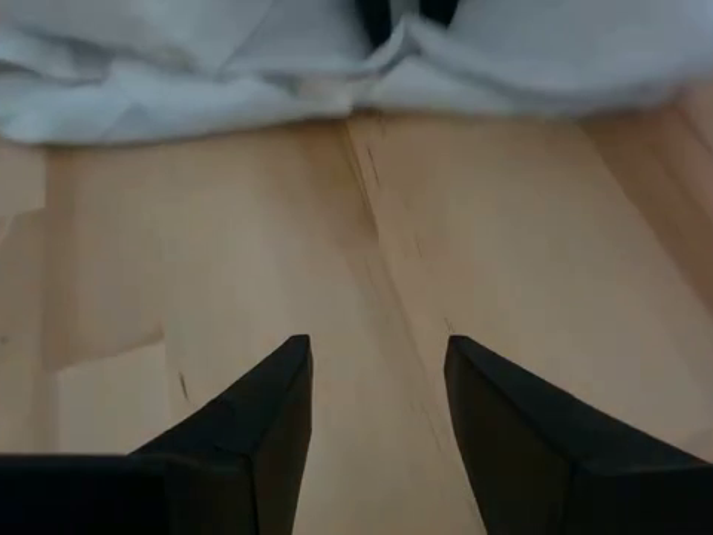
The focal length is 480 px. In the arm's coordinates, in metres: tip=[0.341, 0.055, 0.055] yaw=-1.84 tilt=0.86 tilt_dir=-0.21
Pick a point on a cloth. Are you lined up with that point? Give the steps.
Cloth: pixel (91, 72)
Where the gripper would land, going straight down: (377, 411)
Offset right in the picture ≈ -0.139 m
Offset up in the picture ≈ 0.165 m
Picture right, in the arm's axes = (cos(yaw), sin(yaw)) = (cos(-1.84), sin(-1.84)) = (-0.266, -0.964)
Picture up, in the arm's axes = (-sin(yaw), cos(yaw)) = (0.964, -0.266)
Move = offset right × picture right + offset up × picture up = -0.139 × (-0.266, -0.964) + 0.165 × (0.964, -0.266) = (0.196, 0.090) m
Goal = tip + move = (0.341, 0.055) + (0.196, 0.090) = (0.537, 0.145) m
Distance to move = √(0.196² + 0.090²) = 0.216 m
Lined up (within 0.02 m)? 0.216 ≥ 0.02, so no
